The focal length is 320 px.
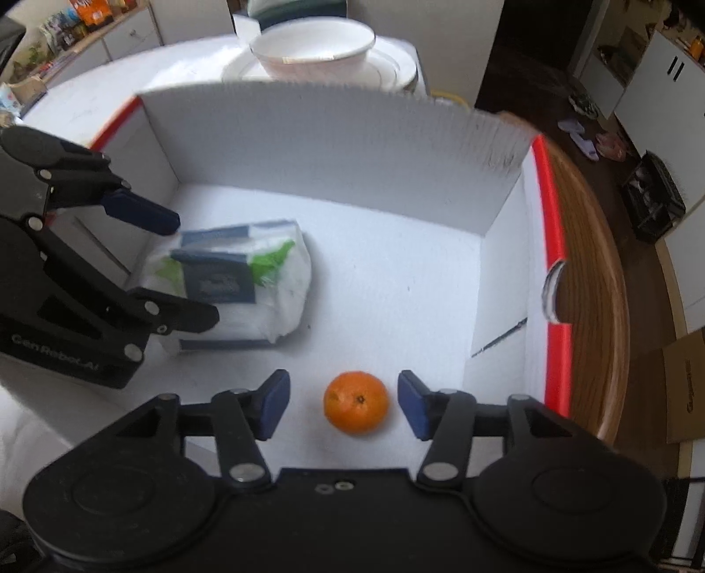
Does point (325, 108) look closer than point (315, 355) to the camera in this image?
Yes

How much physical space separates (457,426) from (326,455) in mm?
132

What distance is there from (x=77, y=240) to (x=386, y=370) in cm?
23.0

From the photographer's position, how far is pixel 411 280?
23.3 cm

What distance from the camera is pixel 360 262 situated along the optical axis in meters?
0.238

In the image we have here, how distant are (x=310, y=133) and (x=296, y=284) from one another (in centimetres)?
10.1

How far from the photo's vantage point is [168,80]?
36.5cm

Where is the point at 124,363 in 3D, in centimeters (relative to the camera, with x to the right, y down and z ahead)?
(-7.6, 2.2, 9.3)

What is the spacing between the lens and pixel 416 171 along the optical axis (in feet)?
0.678

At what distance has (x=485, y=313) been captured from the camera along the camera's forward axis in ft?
0.662

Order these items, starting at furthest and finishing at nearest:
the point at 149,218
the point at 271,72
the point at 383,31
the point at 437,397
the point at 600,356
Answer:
the point at 383,31, the point at 271,72, the point at 600,356, the point at 149,218, the point at 437,397

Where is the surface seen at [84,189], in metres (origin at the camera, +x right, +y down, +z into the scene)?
(-0.141, -0.060, 0.129)

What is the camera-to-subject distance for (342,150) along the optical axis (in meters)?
0.205

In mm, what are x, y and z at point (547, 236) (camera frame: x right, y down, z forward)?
(93, -30, 128)

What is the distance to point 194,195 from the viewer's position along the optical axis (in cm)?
26.5

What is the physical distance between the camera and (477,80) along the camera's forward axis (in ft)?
3.240

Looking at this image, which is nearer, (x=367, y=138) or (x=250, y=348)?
(x=367, y=138)

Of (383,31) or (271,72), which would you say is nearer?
(271,72)

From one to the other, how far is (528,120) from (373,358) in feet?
6.497

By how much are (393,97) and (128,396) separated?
0.266 metres

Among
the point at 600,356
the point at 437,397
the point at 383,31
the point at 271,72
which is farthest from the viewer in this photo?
the point at 383,31

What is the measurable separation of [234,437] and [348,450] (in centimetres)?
13.5

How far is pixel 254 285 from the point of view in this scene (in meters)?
0.183
